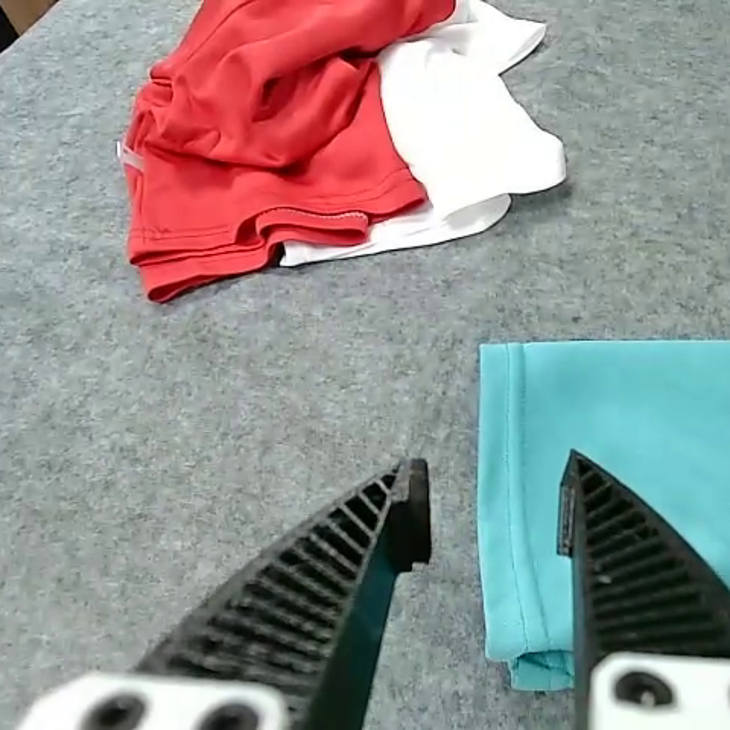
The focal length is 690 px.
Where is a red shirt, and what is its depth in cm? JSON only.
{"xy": [259, 122], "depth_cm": 41.8}
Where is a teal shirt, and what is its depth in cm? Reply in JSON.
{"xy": [715, 487], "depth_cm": 27.2}
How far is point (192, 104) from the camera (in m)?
0.419
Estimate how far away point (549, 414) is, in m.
0.300
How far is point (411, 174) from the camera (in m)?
0.405
